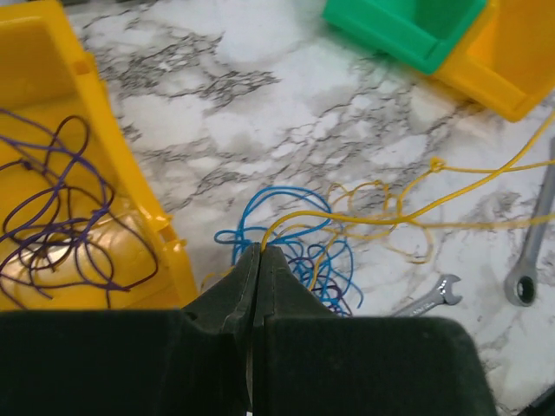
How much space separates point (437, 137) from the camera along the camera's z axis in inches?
13.65

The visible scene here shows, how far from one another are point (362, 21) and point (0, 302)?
0.326 meters

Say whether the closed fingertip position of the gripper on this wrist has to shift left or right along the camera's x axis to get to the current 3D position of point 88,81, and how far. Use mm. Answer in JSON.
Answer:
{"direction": "left", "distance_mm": 84}

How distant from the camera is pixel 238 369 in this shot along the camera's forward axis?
6.4cm

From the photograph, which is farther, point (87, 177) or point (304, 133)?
point (304, 133)

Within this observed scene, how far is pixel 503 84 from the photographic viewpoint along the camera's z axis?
327 millimetres

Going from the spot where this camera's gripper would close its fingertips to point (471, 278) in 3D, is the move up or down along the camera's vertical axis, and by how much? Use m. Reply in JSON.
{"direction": "down", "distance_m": 0.049}

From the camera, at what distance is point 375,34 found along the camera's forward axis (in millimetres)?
289

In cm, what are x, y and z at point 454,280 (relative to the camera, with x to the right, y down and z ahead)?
(16.9, 6.6, 32.7)

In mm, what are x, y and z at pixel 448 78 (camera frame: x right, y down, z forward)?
(160, -127, 318)

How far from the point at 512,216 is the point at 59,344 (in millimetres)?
443

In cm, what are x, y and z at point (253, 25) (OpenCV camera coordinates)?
(-2.2, -15.6, 28.3)

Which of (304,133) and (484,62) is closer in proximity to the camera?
(304,133)

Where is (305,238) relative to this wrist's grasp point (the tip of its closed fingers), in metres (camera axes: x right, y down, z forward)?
(0.027, 0.003, 0.128)

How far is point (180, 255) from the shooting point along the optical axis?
16.5 cm

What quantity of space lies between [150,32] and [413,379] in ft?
0.941

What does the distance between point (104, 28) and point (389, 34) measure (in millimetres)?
227

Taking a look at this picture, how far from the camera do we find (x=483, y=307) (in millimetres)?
342

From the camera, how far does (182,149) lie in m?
0.249

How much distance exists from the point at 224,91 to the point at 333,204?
128 millimetres

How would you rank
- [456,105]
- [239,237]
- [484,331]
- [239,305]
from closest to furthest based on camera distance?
[239,305] → [239,237] → [484,331] → [456,105]

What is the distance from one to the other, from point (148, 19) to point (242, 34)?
72 millimetres

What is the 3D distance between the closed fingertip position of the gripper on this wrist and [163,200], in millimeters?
121

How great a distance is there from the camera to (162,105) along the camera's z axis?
0.247m

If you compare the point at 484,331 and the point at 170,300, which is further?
the point at 484,331

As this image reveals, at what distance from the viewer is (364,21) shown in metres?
0.282

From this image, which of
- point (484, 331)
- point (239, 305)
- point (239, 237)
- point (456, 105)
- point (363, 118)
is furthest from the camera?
point (456, 105)
